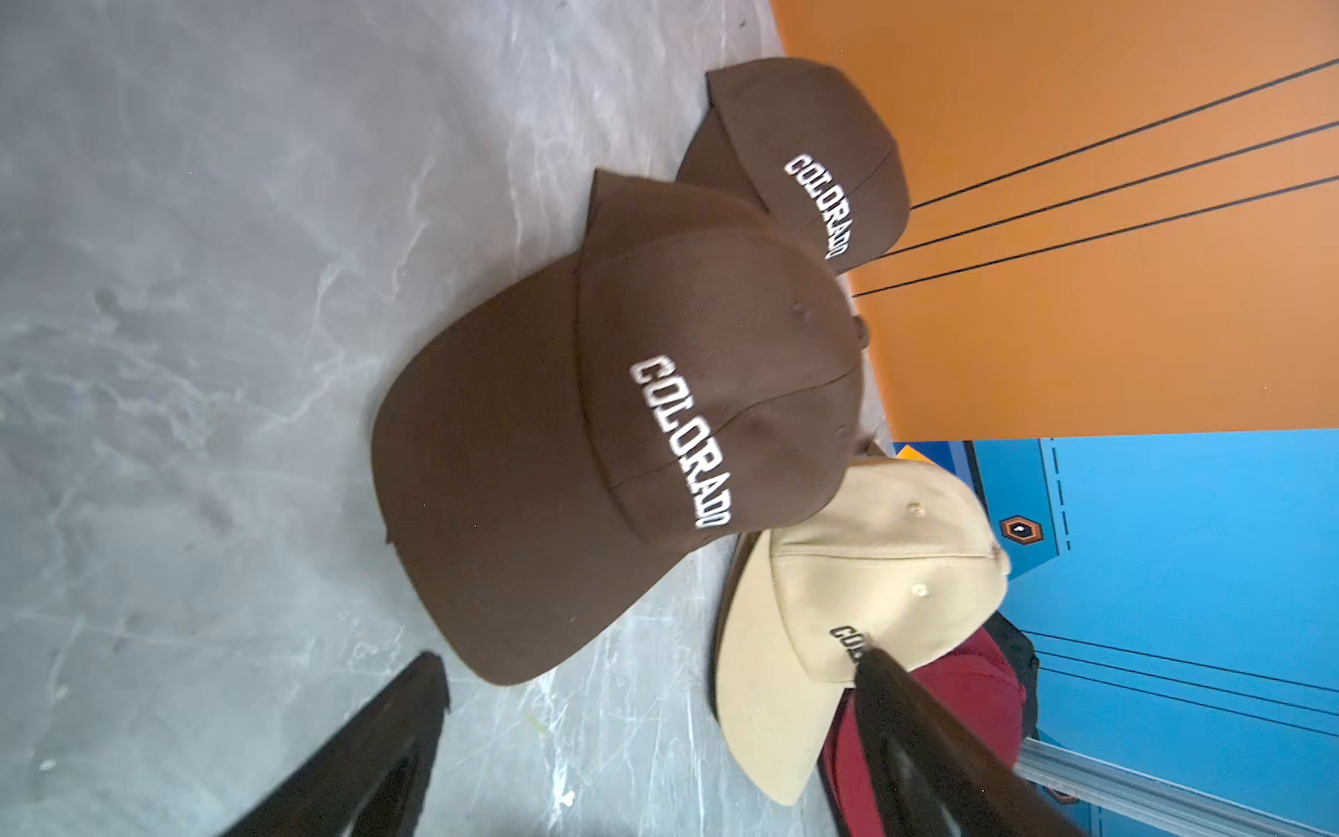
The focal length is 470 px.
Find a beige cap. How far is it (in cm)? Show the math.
Pixel: (890, 573)
Edge pixels: (720, 722), (968, 488)
Size in pixels = √((968 − 720)² + (722 − 488)²) = 341 px
Actual size ≈ 21.8 cm
Distance from the camera = focal length × actual size / size in pixels = 470 × 21.8 / 341 = 30.0 cm
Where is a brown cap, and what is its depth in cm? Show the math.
Pixel: (625, 416)
Edge pixels: (387, 529), (825, 272)
Size in pixels = √((825 − 387)² + (529 − 272)²) = 508 px
Actual size ≈ 19.4 cm
Distance from the camera = focal length × actual size / size in pixels = 470 × 19.4 / 508 = 17.9 cm
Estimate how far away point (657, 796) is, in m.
0.267
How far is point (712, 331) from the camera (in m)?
0.178
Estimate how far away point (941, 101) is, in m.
0.428
